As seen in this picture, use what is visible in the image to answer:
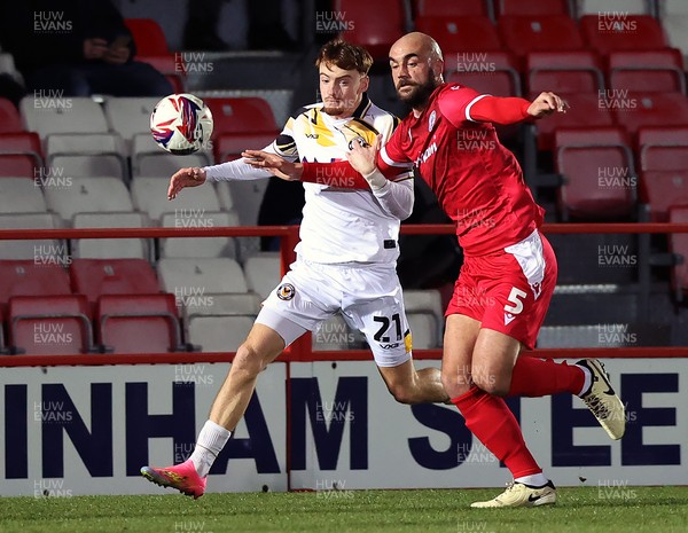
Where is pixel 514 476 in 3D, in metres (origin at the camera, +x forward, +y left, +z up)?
(6.34, -0.69, -0.84)

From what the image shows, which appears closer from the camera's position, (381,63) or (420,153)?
(420,153)

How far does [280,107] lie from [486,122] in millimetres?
5613

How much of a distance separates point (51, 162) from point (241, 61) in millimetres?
2123

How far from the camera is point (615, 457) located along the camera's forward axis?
7668 mm

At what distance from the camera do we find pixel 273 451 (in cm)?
757

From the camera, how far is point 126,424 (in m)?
7.47

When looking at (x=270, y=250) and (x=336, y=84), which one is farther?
(x=270, y=250)

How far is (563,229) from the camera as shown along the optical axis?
751 centimetres

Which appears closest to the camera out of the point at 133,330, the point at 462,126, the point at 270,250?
the point at 462,126

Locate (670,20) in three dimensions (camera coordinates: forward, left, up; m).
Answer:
(12.56, -2.60, 1.97)

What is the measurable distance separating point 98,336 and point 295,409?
5.09 ft

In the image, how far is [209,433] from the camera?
6.50m

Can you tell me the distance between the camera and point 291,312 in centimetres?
670

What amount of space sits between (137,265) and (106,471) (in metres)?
2.05

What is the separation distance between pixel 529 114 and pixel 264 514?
2.13 meters

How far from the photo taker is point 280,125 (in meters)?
11.3

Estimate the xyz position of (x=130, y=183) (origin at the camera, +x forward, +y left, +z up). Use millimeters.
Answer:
(10438, 1418, 547)

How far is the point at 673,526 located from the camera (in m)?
5.90

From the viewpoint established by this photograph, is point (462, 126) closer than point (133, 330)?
Yes

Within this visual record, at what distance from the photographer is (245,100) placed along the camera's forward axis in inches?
440

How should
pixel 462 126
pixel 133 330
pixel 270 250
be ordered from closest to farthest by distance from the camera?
pixel 462 126 < pixel 133 330 < pixel 270 250

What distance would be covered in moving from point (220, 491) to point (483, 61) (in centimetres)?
475
